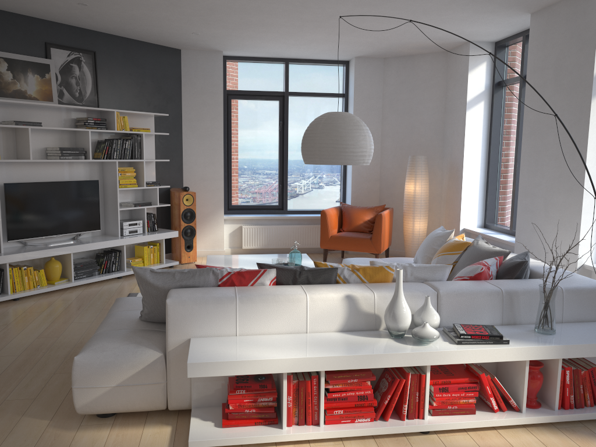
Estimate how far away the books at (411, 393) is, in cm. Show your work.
Edges: (412, 368), (411, 419)
Physical size ≈ 29.2 cm
Size in the image = √((412 − 411)² + (419 − 368)²) = 51 px
Focal length ≈ 520 px
Distance from the camera = focal length × physical size ÷ size in the image = 520 × 29.2 ÷ 51 = 297.7 cm
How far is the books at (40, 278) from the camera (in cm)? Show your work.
Edges: (37, 269), (40, 287)
Physical size ≈ 20.1 cm
Size in the image = √((40 − 37)² + (287 − 269)²) = 18 px
Distance from the camera = focal length × physical size ÷ size in the image = 520 × 20.1 ÷ 18 = 580.7 cm
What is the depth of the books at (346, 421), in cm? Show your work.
Edges: (324, 422), (373, 420)
Physical size ≈ 28.1 cm
Size in the image = √((373 − 324)² + (422 − 420)²) = 49 px
Distance from the camera = focal length × physical size ÷ size in the image = 520 × 28.1 ÷ 49 = 298.2 cm
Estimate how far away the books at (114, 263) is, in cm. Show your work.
Edges: (114, 251), (113, 271)
Physical size ≈ 24.3 cm
Size in the image = √((114 − 113)² + (271 − 251)²) = 20 px
Distance from the camera = focal length × physical size ÷ size in the image = 520 × 24.3 ÷ 20 = 631.8 cm
